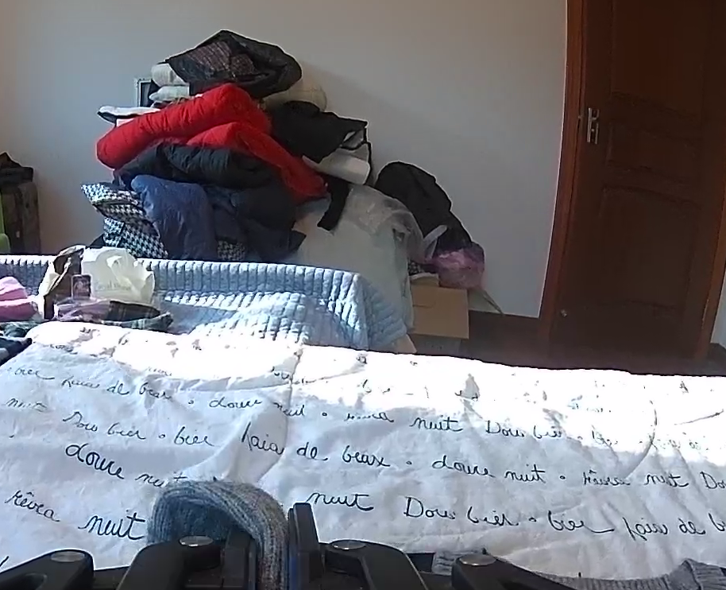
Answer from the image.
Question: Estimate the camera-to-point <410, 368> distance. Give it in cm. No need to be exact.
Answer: That's 62 cm.

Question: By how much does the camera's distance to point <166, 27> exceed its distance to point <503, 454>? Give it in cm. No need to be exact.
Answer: It's 176 cm farther away.

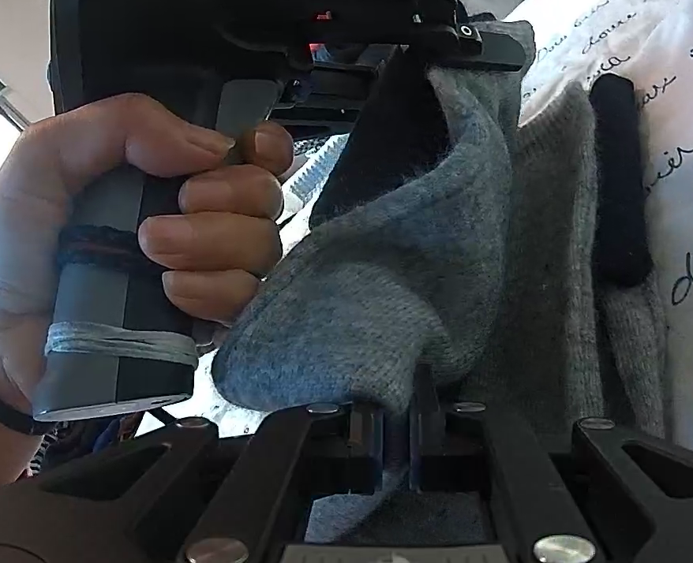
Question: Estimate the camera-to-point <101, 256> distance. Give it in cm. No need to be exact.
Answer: That's 17 cm.

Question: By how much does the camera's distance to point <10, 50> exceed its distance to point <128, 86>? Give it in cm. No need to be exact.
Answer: It's 255 cm farther away.

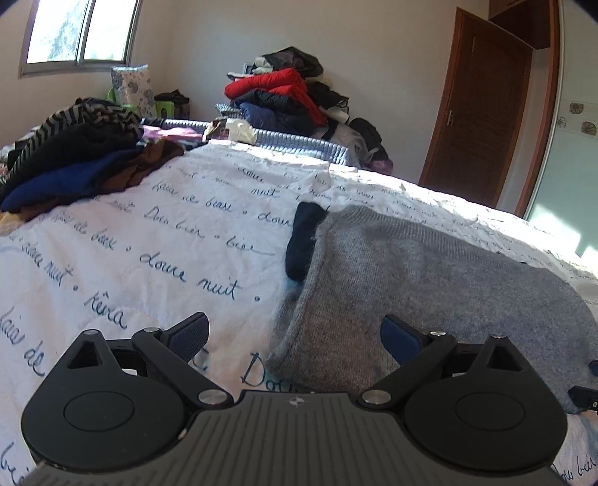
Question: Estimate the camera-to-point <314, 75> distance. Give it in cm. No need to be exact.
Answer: That's 172 cm.

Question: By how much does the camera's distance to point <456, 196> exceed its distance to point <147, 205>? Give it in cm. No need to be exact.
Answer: It's 204 cm farther away.

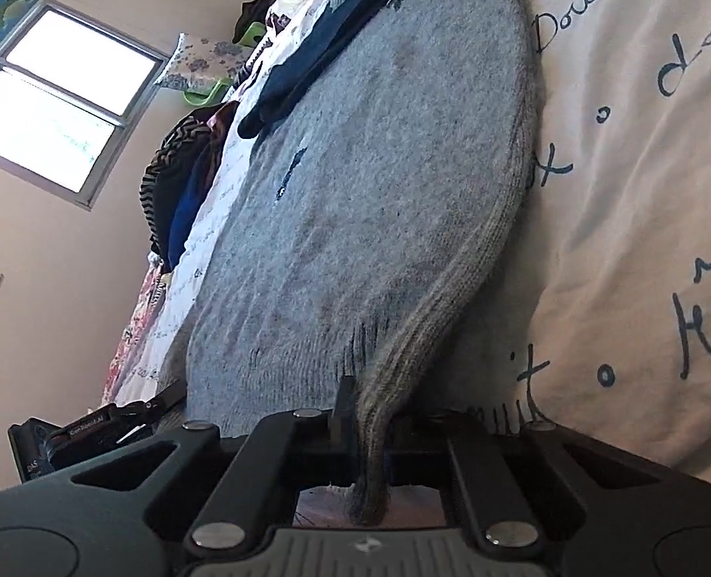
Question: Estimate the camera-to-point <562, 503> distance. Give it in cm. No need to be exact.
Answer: That's 6 cm.

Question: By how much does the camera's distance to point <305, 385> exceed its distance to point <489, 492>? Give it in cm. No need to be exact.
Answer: It's 13 cm farther away.

